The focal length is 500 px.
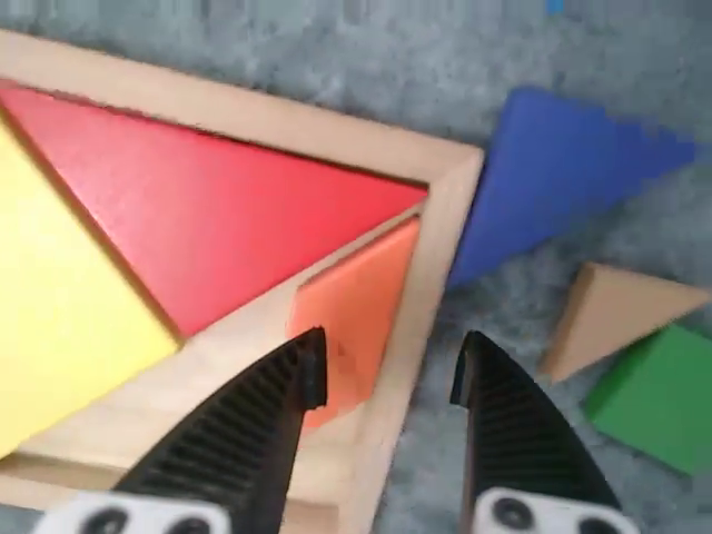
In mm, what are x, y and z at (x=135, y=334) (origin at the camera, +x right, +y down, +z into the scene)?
(-52, 18, 122)

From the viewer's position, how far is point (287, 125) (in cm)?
10.9

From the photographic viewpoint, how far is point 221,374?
0.433ft

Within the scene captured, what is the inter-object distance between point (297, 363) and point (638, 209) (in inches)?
3.60

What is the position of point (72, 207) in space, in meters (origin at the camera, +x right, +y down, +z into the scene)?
(-0.062, -0.012, 0.113)

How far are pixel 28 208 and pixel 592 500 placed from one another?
12.4cm

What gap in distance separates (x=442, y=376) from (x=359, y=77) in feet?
0.264

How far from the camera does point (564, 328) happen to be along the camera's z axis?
0.133m

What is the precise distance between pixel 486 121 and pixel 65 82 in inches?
3.68

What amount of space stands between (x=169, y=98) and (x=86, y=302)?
0.170 ft

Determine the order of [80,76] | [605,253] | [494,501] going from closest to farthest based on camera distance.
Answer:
[494,501] → [80,76] → [605,253]

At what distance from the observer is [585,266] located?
12.8 centimetres

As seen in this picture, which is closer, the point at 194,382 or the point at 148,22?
the point at 148,22

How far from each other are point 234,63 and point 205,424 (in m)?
0.076

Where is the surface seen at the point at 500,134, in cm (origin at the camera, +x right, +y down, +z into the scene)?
(3.3, -2.8, 11.2)

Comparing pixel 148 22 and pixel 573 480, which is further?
pixel 148 22

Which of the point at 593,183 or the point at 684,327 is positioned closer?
the point at 593,183

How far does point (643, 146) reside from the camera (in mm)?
113

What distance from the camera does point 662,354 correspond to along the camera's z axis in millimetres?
129

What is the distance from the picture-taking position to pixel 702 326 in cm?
13.7

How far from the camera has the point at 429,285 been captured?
121 millimetres

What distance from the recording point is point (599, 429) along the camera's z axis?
0.446ft

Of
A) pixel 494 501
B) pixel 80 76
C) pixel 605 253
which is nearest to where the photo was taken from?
pixel 494 501
